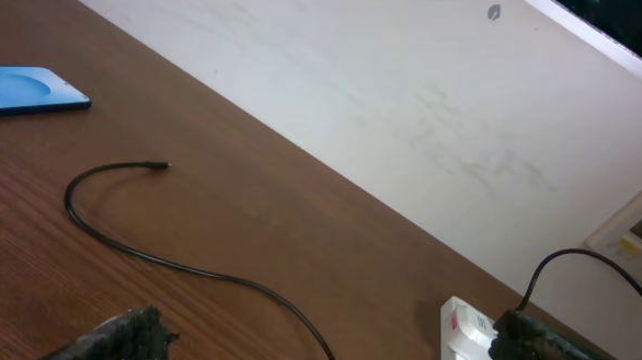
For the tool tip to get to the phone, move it 319 mm left, 19 mm up and 301 mm forward.
